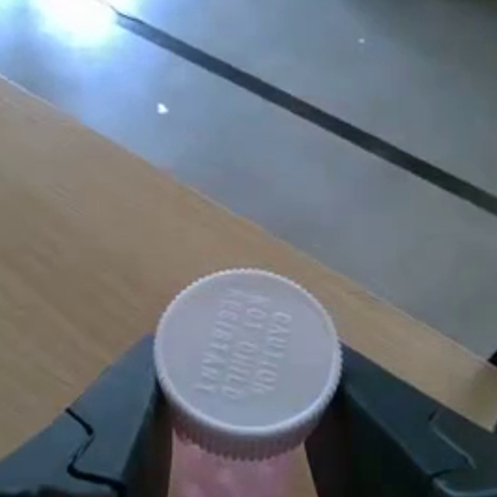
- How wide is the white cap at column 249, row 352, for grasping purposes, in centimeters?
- about 2.6 centimeters
